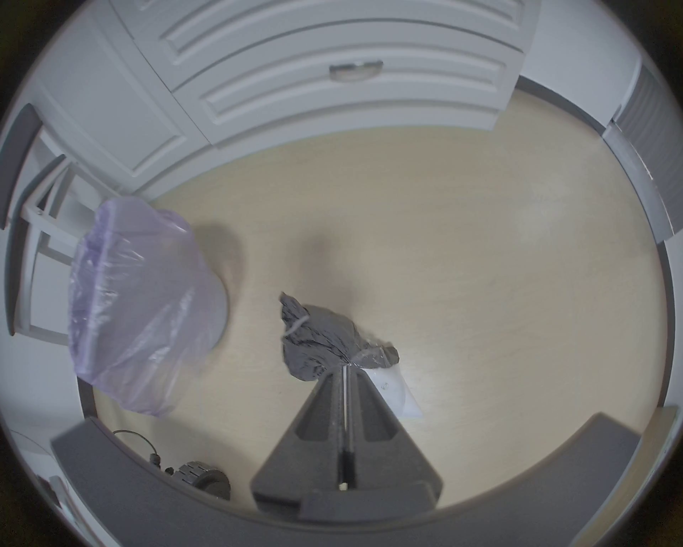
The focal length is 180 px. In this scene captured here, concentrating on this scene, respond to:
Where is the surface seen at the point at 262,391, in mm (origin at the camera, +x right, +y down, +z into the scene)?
(-134, 198, 264)

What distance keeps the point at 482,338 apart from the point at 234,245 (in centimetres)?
48.8

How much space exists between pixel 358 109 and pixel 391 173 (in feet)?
0.643

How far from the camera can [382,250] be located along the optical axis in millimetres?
302

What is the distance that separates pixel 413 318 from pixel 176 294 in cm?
31.2

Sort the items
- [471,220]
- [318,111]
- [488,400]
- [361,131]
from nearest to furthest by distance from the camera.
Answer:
[488,400] < [471,220] < [318,111] < [361,131]

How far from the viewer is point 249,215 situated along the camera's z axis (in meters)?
0.364

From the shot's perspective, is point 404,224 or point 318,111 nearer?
point 404,224

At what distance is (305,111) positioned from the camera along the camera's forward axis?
1.130 feet

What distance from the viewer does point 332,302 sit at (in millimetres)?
290

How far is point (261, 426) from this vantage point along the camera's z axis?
24.6cm

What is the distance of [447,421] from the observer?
0.703 ft

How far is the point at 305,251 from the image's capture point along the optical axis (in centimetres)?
32.1

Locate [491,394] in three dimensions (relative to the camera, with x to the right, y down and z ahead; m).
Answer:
(0.243, 0.194, 0.213)

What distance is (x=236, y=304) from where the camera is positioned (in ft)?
1.028

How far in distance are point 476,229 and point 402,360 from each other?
0.868ft

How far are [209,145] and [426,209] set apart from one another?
0.578 m

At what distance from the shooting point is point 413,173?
0.338 metres

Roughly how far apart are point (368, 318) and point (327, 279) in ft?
0.297

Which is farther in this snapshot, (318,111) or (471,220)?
(318,111)

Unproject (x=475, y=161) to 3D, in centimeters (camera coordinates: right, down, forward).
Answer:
(31.4, -26.3, 33.2)

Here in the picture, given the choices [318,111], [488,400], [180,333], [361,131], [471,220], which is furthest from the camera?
[361,131]

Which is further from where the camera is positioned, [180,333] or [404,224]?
[404,224]
